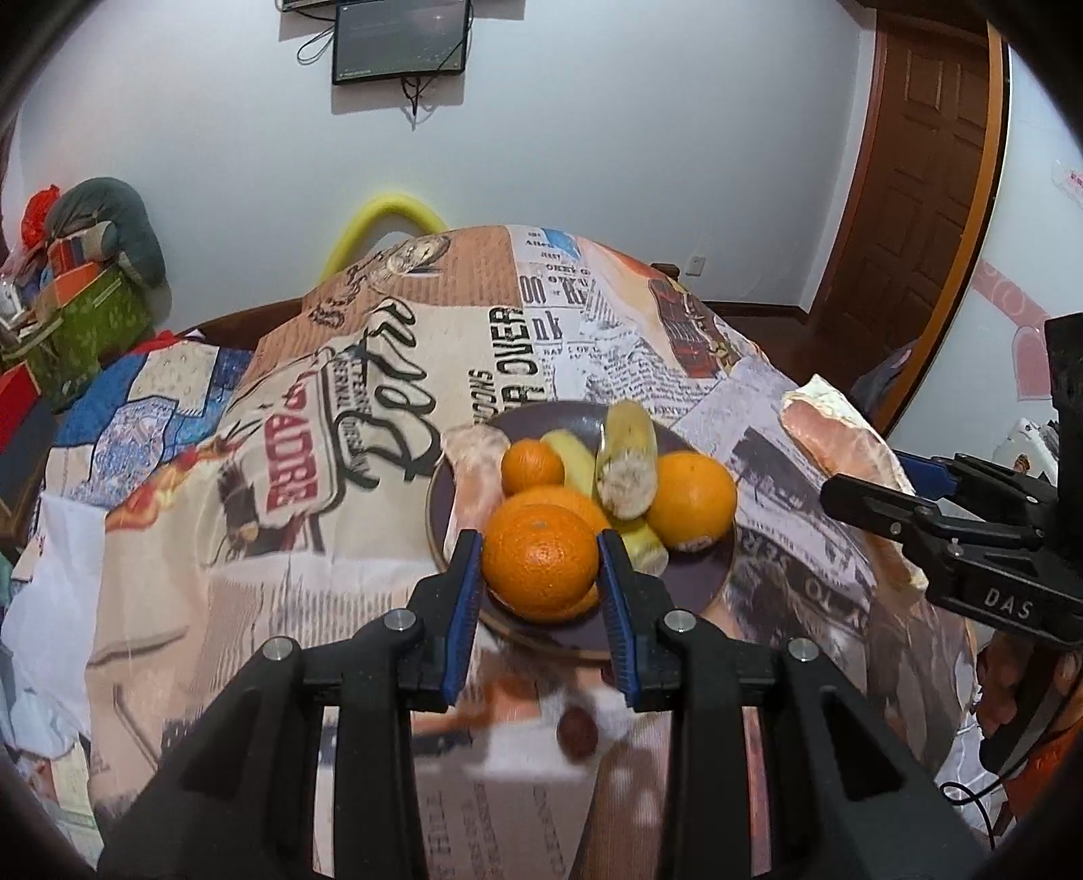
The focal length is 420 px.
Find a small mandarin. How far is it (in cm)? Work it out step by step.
Pixel: (533, 468)
Opposite edges: (501, 470), (560, 458)
Size in pixels = √((560 - 501)² + (470 - 458)²) = 60 px
Actual size ≈ 3.3 cm
Distance from the camera = focal length · actual size / size in pixels = 420 · 3.3 / 60 = 23.1 cm
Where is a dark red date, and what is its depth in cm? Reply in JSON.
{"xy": [578, 733], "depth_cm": 16.2}
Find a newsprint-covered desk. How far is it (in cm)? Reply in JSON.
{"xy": [351, 568], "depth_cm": 20.8}
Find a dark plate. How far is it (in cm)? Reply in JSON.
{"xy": [704, 596], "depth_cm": 21.2}
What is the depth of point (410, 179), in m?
1.108
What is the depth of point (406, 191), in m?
1.134
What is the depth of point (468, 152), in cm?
110.4
